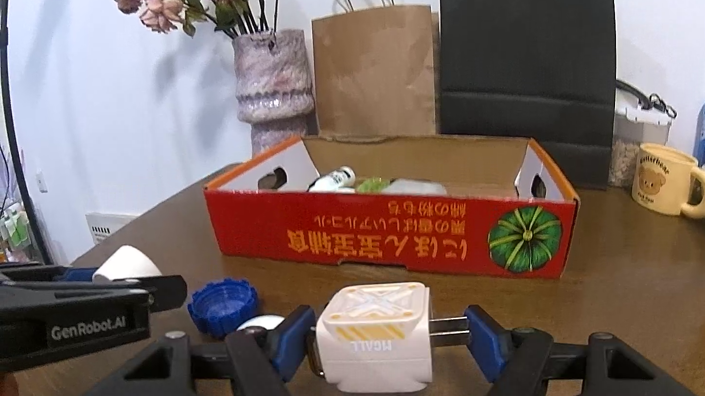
From the camera's view, is the claim 'the blue cap at (224,304) is not right of the white cube charger' mistaken?
no
To find the blue cap at (224,304) in the image after spotting the white cube charger, should I look right or left?
left
